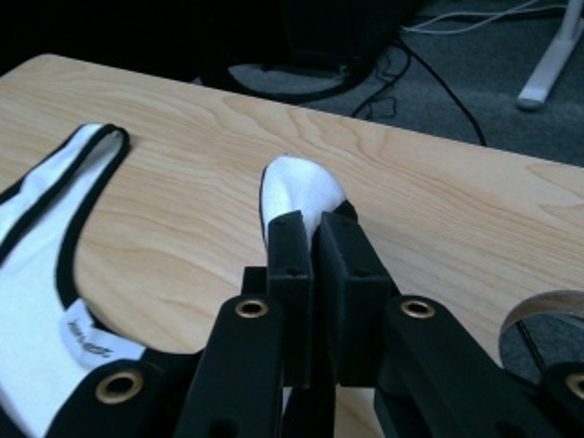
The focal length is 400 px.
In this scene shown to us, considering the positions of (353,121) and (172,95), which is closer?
(353,121)

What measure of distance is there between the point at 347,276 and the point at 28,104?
40.3cm

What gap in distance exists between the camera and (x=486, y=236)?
6.44 inches

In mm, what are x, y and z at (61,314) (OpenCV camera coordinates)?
(-110, 46, 184)

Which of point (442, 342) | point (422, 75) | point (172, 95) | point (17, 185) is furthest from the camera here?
point (422, 75)

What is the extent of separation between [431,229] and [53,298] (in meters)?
0.182

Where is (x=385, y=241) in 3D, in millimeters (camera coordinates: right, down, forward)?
(40, 10, 173)

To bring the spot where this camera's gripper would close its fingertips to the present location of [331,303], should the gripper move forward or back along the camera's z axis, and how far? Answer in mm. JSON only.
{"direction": "back", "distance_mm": 32}

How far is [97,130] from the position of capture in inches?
10.09

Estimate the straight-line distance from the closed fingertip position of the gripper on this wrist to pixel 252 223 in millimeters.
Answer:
87

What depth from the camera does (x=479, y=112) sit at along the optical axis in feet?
4.098

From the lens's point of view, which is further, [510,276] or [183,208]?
[183,208]

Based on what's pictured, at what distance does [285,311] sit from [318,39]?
5.140ft

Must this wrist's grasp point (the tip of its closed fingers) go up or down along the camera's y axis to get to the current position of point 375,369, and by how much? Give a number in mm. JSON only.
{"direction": "down", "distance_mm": 22}

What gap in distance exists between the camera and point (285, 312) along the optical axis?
2.91 inches

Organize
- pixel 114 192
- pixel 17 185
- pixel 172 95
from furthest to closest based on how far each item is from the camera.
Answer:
pixel 172 95 → pixel 17 185 → pixel 114 192

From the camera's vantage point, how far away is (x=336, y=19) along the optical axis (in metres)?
1.389

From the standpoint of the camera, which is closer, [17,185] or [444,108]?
[17,185]

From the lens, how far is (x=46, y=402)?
0.506 ft

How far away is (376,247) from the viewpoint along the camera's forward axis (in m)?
0.172

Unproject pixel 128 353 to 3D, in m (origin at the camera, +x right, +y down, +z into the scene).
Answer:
(-0.067, 0.055, 0.158)

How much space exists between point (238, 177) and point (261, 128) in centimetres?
4.3

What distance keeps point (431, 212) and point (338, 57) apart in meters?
1.453

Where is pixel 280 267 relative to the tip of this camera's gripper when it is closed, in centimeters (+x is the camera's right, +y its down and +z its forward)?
(-0.6, 0.3, -3.5)

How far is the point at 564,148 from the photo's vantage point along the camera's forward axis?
1.077m

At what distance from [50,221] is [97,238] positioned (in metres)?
0.040

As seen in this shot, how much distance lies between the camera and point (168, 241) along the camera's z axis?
20.2cm
